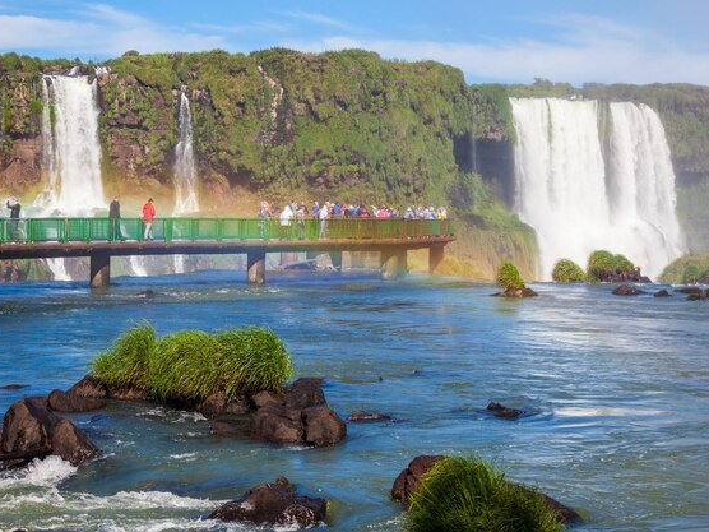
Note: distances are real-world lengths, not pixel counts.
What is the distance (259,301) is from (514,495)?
37362 millimetres

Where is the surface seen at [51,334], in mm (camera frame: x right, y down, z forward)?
(-9253, 2104, 38058)

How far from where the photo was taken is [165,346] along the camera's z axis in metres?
25.5

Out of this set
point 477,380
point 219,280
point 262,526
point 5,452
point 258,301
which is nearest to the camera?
point 262,526

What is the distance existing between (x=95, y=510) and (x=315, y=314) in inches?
1149

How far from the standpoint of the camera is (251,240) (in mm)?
61063

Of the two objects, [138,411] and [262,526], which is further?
[138,411]

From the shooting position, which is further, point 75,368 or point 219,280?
point 219,280

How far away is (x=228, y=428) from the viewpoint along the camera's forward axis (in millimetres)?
22561

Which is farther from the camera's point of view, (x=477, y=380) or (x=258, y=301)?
(x=258, y=301)

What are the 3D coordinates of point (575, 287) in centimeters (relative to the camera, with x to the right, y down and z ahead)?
(1150, 113, 6456)

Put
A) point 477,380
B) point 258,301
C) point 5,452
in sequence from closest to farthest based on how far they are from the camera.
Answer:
point 5,452 → point 477,380 → point 258,301

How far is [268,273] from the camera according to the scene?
75.2m

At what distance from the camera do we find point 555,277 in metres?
72.9

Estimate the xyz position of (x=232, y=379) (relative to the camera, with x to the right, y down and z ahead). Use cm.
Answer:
(-240, 224, 2456)

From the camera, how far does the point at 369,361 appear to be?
3281 centimetres

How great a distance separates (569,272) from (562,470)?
5310cm

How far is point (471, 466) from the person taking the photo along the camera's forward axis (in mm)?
15452

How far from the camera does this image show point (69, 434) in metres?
20.3

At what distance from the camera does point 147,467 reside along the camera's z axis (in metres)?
20.1

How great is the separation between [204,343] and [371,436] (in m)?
4.49

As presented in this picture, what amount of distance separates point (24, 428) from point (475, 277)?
57242 millimetres

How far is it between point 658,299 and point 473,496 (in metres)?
42.1
